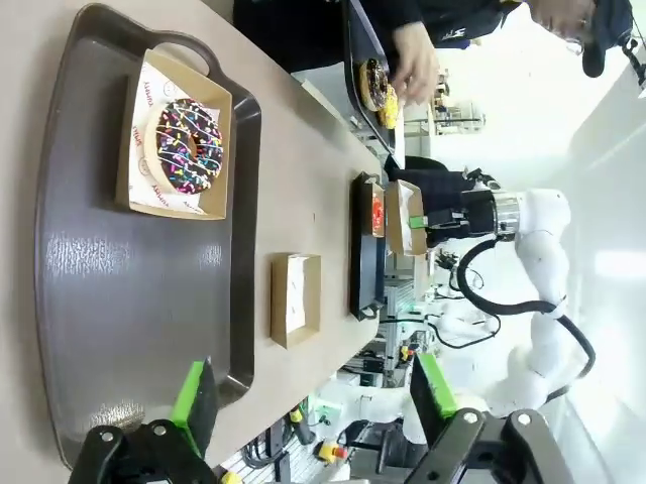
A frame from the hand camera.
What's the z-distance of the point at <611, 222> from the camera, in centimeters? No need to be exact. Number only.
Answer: 261
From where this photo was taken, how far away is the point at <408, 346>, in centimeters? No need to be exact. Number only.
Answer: 275
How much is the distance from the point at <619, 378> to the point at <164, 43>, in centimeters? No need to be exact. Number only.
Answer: 340
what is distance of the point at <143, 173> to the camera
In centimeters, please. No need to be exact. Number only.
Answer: 31
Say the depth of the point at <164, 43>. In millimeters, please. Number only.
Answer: 313
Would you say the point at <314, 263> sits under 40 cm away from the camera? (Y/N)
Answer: N.
